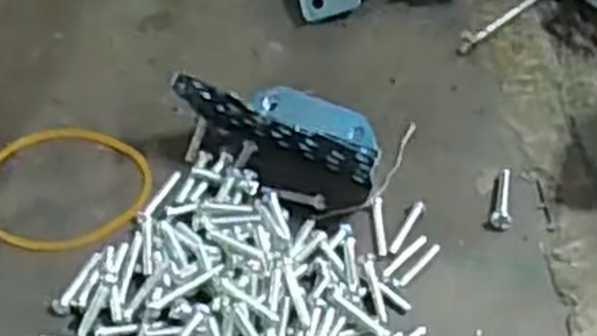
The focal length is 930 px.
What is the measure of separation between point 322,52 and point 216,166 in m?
0.070

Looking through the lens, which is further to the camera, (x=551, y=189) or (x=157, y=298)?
(x=551, y=189)

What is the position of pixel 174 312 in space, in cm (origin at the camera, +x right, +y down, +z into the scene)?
(-3.8, 4.5, 28.9)

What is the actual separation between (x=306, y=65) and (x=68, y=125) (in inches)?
3.59

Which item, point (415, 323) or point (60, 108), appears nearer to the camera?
point (415, 323)

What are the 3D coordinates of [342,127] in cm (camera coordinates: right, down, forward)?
(1.6, -1.5, 33.7)

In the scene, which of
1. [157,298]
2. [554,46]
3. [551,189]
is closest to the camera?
[157,298]

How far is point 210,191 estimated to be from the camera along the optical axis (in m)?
0.321

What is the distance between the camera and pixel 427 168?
33.3 cm

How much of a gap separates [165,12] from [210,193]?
94 millimetres

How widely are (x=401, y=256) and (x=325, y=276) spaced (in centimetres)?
2.8

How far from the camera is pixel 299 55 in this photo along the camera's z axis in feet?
1.193

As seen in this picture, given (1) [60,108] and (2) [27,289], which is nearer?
(2) [27,289]

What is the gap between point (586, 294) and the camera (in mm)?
302

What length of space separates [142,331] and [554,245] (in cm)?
14.0

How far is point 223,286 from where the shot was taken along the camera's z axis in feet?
0.945

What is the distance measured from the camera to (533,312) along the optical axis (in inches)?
11.77

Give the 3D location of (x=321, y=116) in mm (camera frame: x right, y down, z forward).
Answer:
(9, -19, 340)

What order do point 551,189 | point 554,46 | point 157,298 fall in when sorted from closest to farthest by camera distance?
point 157,298
point 551,189
point 554,46

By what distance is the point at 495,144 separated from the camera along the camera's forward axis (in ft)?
1.115

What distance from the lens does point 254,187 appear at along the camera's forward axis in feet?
1.059

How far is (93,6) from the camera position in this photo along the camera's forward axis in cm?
37.8

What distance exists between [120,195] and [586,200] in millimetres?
165
